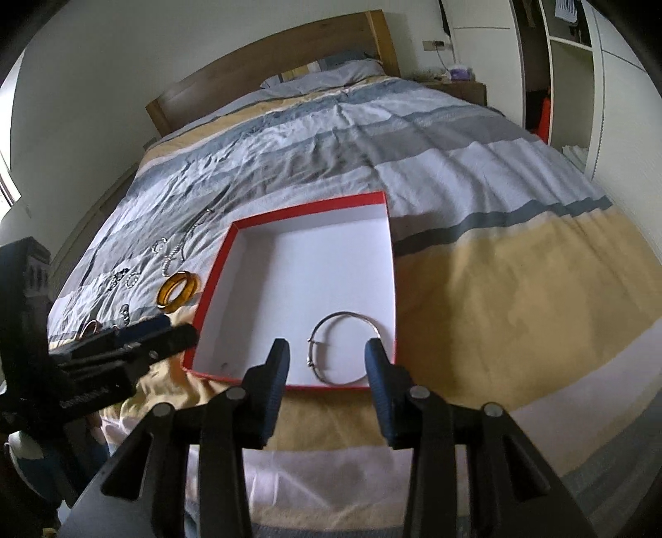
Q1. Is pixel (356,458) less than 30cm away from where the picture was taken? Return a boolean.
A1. true

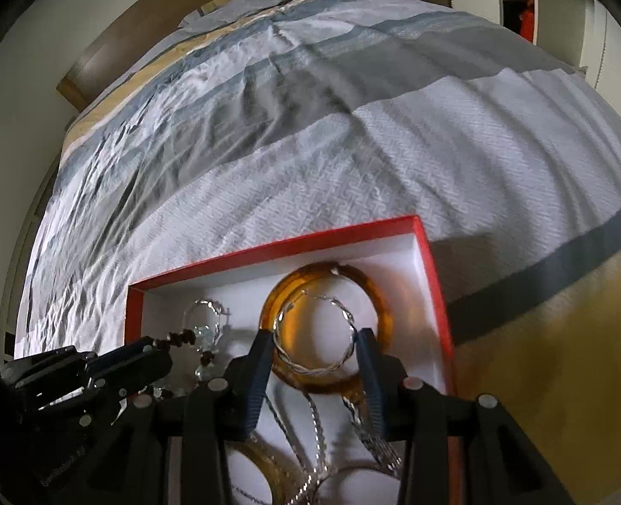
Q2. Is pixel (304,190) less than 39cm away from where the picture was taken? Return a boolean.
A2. true

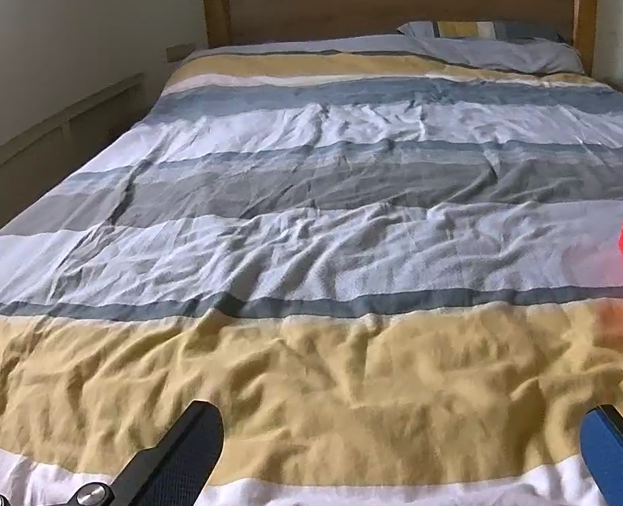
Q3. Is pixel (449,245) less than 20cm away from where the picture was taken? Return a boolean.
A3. false

